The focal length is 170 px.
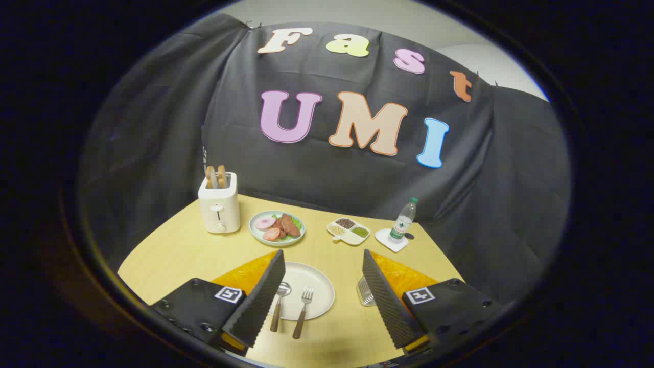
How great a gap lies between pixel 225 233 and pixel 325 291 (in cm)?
39.4

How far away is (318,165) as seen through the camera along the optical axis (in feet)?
2.683

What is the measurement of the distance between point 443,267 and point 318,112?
95.8 cm

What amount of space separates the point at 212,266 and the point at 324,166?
0.686 meters

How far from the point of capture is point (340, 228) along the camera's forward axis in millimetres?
677

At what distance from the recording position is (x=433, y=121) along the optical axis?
2.355 feet

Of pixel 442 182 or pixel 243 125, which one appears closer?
pixel 243 125

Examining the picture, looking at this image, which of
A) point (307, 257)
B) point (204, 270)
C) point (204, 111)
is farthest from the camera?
point (204, 111)

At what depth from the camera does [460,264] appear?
2.246ft

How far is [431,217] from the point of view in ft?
3.005

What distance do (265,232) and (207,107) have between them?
0.888 metres

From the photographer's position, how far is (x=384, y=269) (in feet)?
0.350

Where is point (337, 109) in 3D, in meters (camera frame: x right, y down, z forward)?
(0.033, -0.446, 0.711)

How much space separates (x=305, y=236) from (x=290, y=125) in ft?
1.903

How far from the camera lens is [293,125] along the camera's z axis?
73.9cm

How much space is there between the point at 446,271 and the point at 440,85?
43.30 inches

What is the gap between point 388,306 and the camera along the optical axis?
0.229 ft

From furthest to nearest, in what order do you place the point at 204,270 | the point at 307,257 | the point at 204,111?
the point at 204,111
the point at 307,257
the point at 204,270

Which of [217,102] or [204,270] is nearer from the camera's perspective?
[204,270]

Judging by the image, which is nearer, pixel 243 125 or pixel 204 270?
pixel 204 270

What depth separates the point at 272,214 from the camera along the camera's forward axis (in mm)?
650

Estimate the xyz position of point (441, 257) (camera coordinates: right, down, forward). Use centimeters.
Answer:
(47.8, 33.2, 55.1)

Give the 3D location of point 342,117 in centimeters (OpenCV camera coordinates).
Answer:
(5.5, -39.9, 72.8)
